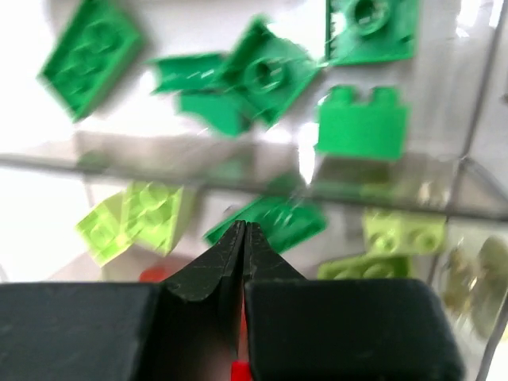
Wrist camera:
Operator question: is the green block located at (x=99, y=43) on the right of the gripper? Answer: No
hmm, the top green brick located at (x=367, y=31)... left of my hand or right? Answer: Right
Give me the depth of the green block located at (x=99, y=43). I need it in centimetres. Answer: 15.9 centimetres
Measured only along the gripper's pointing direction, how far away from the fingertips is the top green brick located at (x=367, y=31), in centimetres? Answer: 3.2 centimetres
